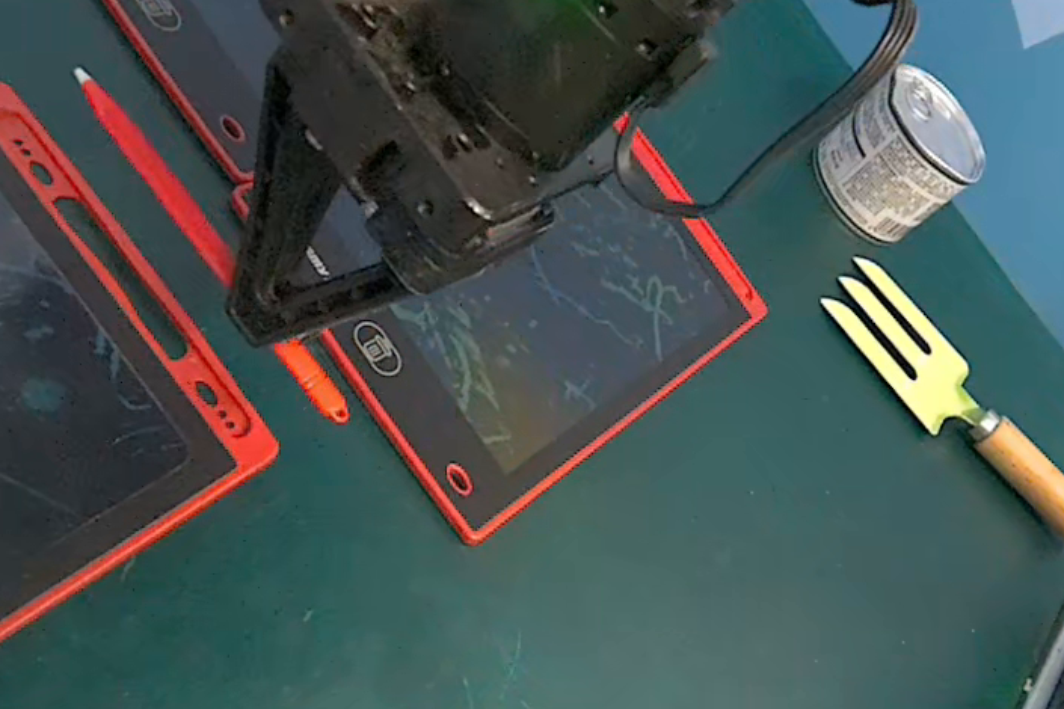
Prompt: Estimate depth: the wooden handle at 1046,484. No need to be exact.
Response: 53 cm

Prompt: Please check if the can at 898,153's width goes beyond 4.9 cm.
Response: yes

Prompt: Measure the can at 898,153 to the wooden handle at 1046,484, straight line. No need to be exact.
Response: 18 cm

